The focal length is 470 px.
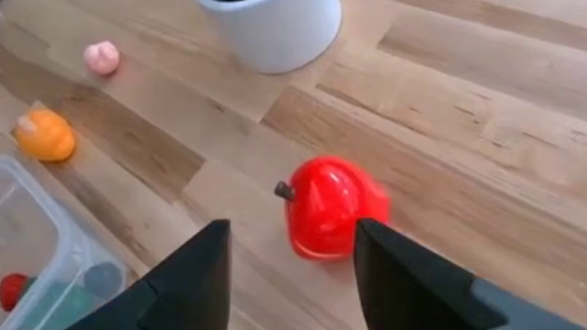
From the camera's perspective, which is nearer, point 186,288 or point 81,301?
point 186,288

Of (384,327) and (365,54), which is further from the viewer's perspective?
(365,54)

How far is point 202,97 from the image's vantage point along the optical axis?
385 millimetres

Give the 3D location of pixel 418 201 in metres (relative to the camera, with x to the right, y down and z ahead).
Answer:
(0.074, 0.022, 0.287)

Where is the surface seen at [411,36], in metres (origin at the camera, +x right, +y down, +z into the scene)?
(0.084, -0.092, 0.341)

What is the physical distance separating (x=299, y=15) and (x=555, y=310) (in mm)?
229

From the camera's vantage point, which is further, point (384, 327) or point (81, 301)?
point (81, 301)

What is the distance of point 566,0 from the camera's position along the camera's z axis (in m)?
0.314

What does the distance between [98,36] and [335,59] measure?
10.66 inches

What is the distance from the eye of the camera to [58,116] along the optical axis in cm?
44.0

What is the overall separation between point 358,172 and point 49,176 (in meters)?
0.293

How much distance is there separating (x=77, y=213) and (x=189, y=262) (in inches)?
13.27

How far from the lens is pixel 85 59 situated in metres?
0.428

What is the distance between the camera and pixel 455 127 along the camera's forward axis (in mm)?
301

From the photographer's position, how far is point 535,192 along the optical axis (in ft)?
0.881

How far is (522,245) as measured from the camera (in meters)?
0.259

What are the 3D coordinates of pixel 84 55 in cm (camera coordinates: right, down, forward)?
(-20.0, -10.5, 42.8)

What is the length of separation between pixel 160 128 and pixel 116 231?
0.301ft

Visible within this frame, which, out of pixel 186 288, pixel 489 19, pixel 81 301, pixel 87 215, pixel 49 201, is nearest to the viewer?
pixel 186 288

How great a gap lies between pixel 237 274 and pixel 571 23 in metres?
0.264

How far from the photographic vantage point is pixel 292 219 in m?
0.261

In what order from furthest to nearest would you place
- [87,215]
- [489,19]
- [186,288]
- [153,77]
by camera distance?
[153,77]
[87,215]
[489,19]
[186,288]

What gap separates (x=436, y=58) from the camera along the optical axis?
326 mm
